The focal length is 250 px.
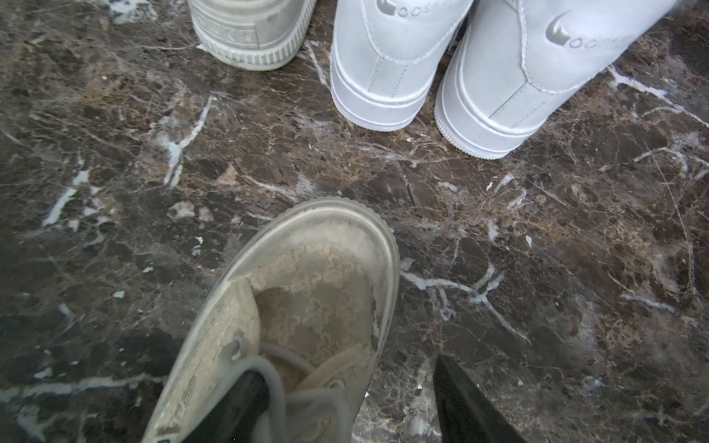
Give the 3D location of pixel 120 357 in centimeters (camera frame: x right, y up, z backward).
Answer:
(-13.7, -7.2, -14.7)

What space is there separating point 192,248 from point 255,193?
5.2 cm

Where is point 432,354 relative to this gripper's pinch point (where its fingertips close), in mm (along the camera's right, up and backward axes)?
(55, -30, -74)

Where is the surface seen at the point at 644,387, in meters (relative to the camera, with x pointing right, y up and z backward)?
(0.219, -0.110, -0.184)

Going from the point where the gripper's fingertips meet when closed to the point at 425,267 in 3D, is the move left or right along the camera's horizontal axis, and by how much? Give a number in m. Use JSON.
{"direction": "right", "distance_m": 0.053}

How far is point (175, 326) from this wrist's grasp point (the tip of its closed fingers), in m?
0.124

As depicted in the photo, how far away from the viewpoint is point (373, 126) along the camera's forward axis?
0.606ft

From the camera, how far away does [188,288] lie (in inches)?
6.25

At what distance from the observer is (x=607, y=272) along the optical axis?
19.9cm

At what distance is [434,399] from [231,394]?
14.1 cm

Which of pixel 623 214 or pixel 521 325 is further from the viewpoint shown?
pixel 623 214

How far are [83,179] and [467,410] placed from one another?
242 millimetres

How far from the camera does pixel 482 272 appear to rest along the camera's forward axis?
18.6cm

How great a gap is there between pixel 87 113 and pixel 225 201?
0.365 ft

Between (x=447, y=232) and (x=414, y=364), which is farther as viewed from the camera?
(x=447, y=232)

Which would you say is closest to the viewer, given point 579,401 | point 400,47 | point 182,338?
point 400,47

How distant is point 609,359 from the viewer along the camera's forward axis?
0.607 ft

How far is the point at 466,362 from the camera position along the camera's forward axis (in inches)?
6.74

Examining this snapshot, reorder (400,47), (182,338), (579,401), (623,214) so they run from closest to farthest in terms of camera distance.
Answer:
(400,47) → (182,338) → (579,401) → (623,214)

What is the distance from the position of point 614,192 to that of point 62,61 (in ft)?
1.455

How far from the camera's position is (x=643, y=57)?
251mm

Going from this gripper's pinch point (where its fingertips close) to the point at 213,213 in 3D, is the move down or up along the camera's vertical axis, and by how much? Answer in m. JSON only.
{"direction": "up", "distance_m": 0.059}

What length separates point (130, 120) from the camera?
0.573ft

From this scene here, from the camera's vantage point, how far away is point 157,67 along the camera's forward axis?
18.5 centimetres

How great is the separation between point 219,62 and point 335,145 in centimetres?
10.8

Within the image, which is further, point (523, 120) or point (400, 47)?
point (523, 120)

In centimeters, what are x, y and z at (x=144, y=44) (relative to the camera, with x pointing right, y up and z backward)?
(-15.5, 12.9, -18.7)
